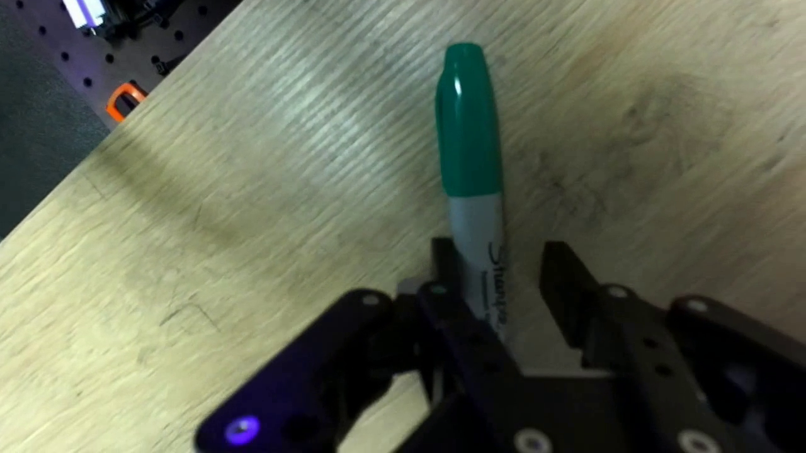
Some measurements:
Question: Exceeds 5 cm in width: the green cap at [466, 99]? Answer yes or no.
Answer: No.

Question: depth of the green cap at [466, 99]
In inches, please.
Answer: 6.3 in.

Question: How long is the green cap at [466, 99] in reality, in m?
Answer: 0.054 m.

